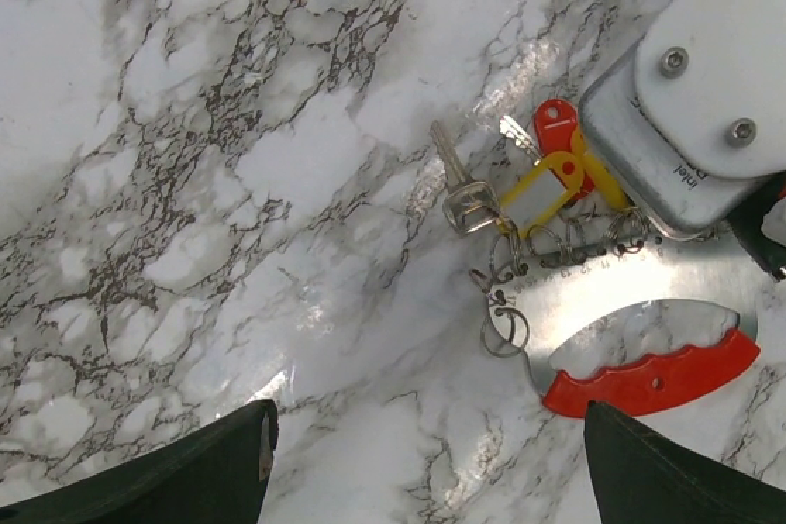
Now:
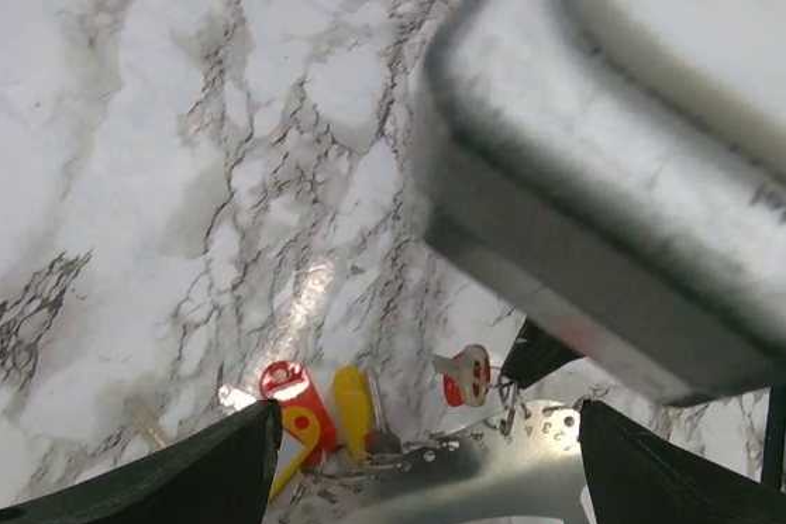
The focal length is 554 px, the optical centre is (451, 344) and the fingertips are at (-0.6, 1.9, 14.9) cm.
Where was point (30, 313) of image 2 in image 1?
[373, 23]
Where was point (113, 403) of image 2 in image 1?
[423, 122]
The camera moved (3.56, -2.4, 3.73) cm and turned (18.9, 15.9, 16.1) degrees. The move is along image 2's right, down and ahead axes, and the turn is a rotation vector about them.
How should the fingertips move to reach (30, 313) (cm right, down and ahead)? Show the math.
In image 1: (373, 23)
Lens distortion: small
Corrected for the turn = (373, 23) rotated by (-18.9, -15.9, -16.1) degrees = (164, 268)
Parallax in x = 164 - 30 = 134 px
Pixels from centre = 164 - 451 = -287 px
Depth = (focal length × move right - pixels from centre × move ahead) / parallax = (554 × 3.56 - (-287) × 3.73) / 134 = (1972.24 - (-1070.51)) / 134 = 3042.75 / 134 = 22.7 cm
Right of the camera ≈ -17.5 cm
Down from the camera ≈ -1.3 cm
From the fingertips = (right, down, depth) - fingertips = (-17.5, -1.3, 22.7) - (-0.6, 1.9, 14.9) = (-16.9, -3.2, 7.8) cm
If I closed now, would that point be between the fingertips? no
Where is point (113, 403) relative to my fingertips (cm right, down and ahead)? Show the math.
In image 1: (423, 122)
Lens distortion: small
Corrected for the turn = (423, 122) rotated by (-18.9, -15.9, -16.1) degrees = (235, 345)
Parallax in x = 235 - 113 = 122 px
Pixels from centre = 235 - 451 = -216 px
Depth = (focal length × move right - pixels from centre × move ahead) / parallax = (554 × 3.56 - (-216) × 3.73) / 122 = (1972.24 - (-805.68)) / 122 = 2777.92 / 122 = 22.8 cm
Right of the camera ≈ -14.1 cm
Down from the camera ≈ 2.5 cm
From the fingertips = (right, down, depth) - fingertips = (-14.1, 2.5, 22.8) - (-0.6, 1.9, 14.9) = (-13.5, 0.6, 7.9) cm
If I closed now, would that point be between the fingertips? no
